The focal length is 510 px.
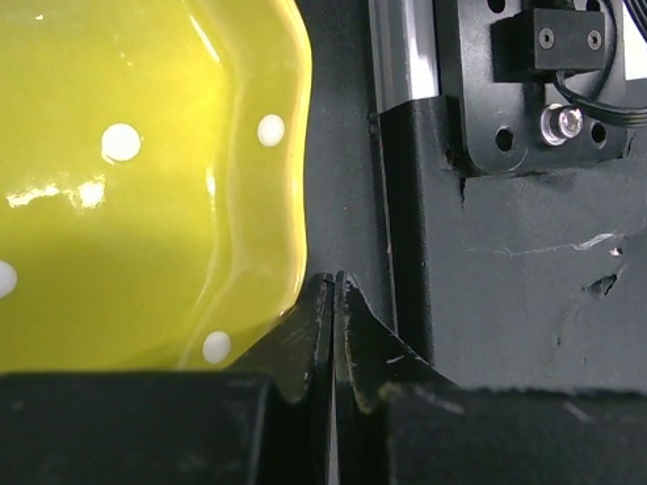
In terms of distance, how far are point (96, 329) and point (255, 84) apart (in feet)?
0.226

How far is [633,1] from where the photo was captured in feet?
0.502

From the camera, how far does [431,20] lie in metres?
0.146

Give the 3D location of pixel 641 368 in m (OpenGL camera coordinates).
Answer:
(0.119, -0.047, -0.191)

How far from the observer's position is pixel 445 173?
0.153 meters

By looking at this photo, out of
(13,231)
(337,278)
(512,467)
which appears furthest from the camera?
(337,278)

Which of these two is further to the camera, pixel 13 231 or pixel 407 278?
pixel 407 278

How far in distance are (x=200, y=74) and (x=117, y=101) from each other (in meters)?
0.021

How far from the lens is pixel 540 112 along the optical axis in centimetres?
15.3

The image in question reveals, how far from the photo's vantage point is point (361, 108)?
0.158 meters

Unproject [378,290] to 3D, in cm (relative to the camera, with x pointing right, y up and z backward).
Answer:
(1.7, -1.5, -16.3)

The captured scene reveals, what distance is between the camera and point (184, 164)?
125 mm

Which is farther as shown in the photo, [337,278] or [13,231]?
[337,278]

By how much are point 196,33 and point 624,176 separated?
149 mm

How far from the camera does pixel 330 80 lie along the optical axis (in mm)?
152

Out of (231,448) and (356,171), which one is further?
(356,171)

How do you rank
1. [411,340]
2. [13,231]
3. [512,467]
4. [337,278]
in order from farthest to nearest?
1. [411,340]
2. [337,278]
3. [13,231]
4. [512,467]

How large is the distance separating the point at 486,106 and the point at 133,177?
9.8cm

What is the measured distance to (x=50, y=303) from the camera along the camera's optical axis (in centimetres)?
11.5

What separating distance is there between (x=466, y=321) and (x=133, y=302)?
0.098m

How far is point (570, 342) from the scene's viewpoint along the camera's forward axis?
176 millimetres

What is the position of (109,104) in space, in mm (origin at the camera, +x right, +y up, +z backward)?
(-49, 32, -117)

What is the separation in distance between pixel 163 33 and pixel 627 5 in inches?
5.55
